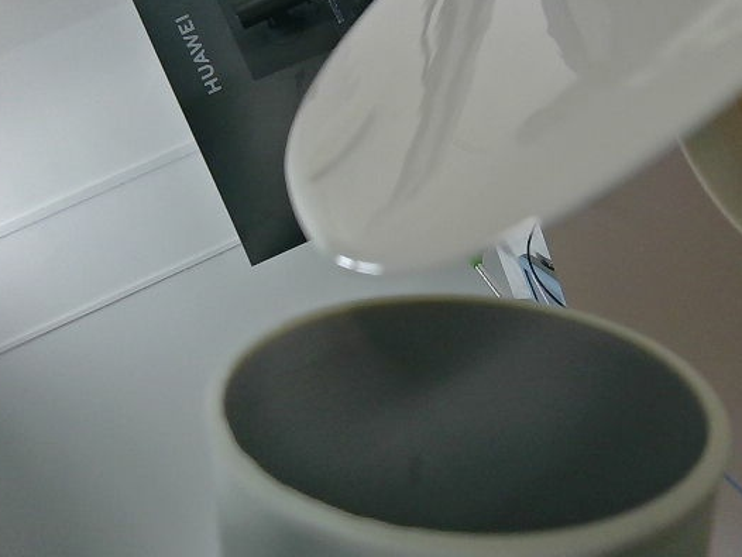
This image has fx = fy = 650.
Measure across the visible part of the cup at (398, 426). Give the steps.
Real size ≈ 10.1 cm
Edges: (210, 426), (727, 426)
Size in pixels = 727 - 210 = 517 px
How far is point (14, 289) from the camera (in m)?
2.543
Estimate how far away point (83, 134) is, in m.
2.472
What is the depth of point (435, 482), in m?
0.144
